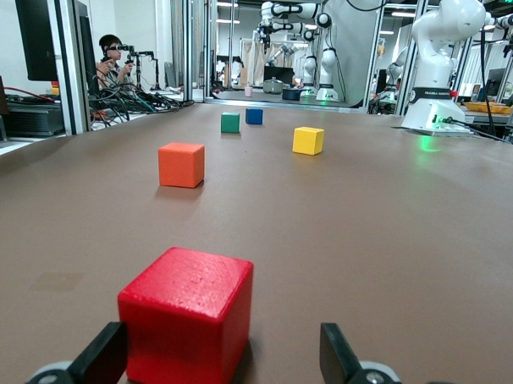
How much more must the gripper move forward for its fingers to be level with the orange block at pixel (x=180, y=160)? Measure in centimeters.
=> 26.1 centimeters.
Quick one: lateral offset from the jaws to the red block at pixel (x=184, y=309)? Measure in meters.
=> Left: 0.013 meters.
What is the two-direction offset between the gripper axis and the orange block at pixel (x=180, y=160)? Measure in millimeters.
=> Left: 72 millimeters; up: 98 millimeters.
